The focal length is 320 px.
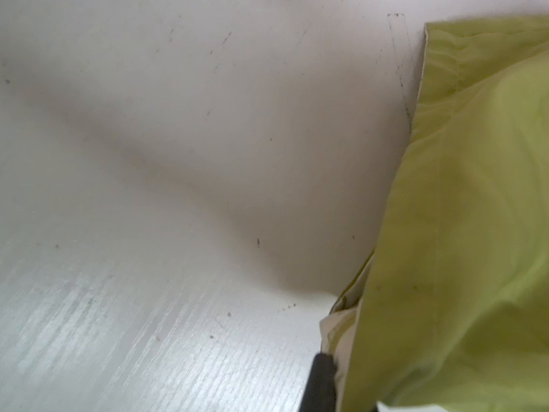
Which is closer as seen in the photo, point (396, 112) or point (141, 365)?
point (141, 365)

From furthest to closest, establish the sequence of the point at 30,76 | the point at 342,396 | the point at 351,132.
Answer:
the point at 351,132 → the point at 30,76 → the point at 342,396

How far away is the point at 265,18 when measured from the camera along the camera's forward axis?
0.16 m

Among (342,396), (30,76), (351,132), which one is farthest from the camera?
(351,132)

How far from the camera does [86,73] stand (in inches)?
5.88

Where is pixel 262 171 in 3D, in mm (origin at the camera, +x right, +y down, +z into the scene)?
(-4, -16, 163)

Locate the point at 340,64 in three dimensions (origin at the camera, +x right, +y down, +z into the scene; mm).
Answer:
(37, -73, 170)

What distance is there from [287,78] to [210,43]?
0.04 metres

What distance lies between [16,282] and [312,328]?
0.407 feet

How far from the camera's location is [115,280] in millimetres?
154

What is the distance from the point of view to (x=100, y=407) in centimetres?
15.5

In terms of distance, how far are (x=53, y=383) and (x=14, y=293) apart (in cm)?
3.6

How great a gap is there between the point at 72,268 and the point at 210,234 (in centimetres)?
5.3

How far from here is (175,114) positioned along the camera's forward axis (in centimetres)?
15.6

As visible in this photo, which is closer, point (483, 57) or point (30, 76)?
point (30, 76)

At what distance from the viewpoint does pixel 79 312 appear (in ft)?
0.50

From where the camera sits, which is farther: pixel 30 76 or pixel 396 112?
pixel 396 112

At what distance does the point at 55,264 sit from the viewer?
0.15 metres

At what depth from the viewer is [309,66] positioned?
0.547ft

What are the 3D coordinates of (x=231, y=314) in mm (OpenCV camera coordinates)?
(-18, 48, 163)

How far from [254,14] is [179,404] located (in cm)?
17.5

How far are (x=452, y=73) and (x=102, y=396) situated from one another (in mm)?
235

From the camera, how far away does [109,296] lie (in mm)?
153
